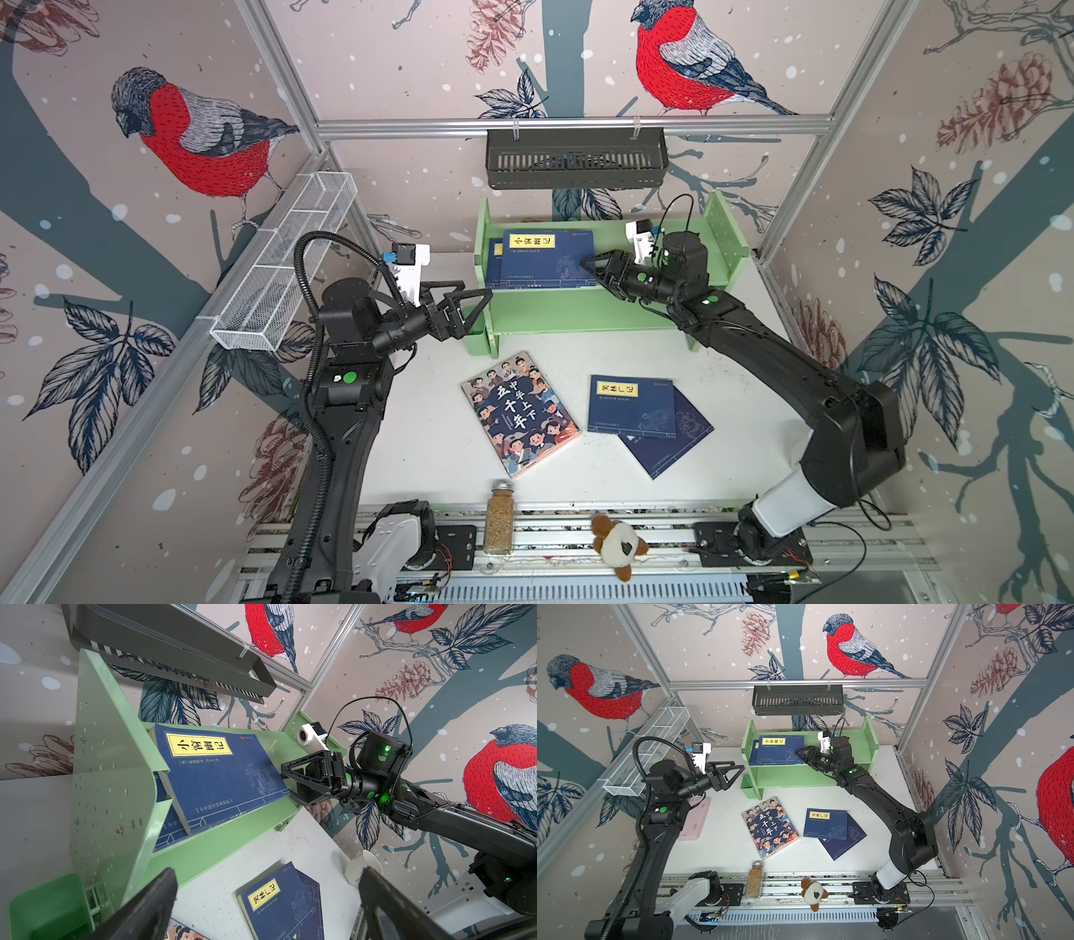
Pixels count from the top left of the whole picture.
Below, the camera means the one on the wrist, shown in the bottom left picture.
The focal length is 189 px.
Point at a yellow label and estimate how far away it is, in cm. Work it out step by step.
Pixel: (199, 745)
Edges: (169, 744), (230, 749)
Size in pixels = sqrt((230 - 169)^2 + (749 - 744)^2) = 61 px
True size ≈ 8.9 cm
Distance = focal length * true size / size in pixels = 189 * 8.9 / 61 = 27.6 cm
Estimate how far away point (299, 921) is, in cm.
46.9
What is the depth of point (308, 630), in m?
0.68
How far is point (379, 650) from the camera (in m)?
0.71
